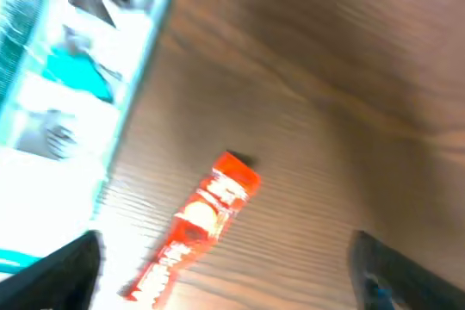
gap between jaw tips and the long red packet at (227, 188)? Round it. 13 cm
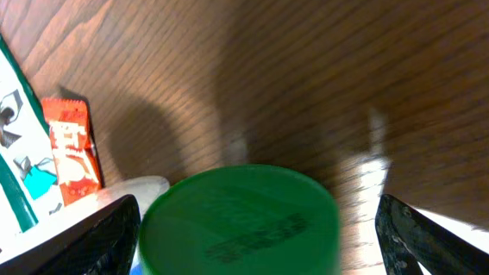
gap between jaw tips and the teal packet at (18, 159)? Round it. 23 cm
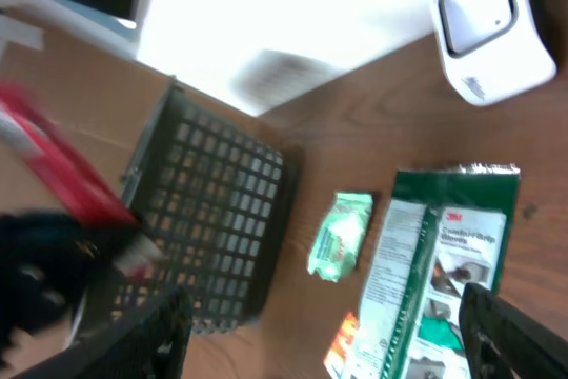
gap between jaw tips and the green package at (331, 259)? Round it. 38 cm
